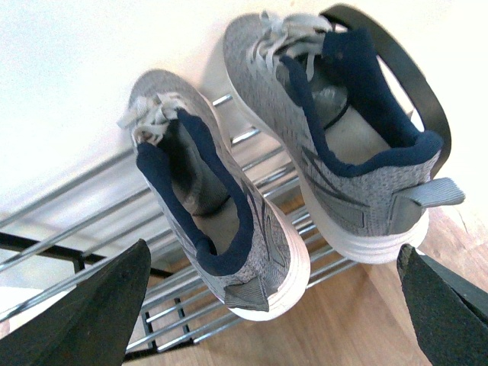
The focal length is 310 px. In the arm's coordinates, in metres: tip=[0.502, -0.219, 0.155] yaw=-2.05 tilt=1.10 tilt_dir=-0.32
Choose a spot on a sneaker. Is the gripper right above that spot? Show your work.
Sneaker: pixel (246, 251)
Going straight down, the gripper lands at: (329, 354)
Error right in the image ≈ -0.021 m
Error up in the image ≈ 0.019 m
Image right, in the arm's axes = (cos(yaw), sin(yaw)) = (cos(-2.05), sin(-2.05)) = (-0.461, -0.887)
Image up, in the arm's axes = (-sin(yaw), cos(yaw)) = (0.887, -0.461)
Move = error right × image right + error up × image up = -0.021 × (-0.461, -0.887) + 0.019 × (0.887, -0.461) = (0.027, 0.010) m
Target = tip + move = (0.502, -0.219) + (0.027, 0.010) = (0.529, -0.209) m
Distance to move = √(0.027² + 0.010²) = 0.029 m
Lined up (within 0.02 m)? 0.029 ≥ 0.02, so no
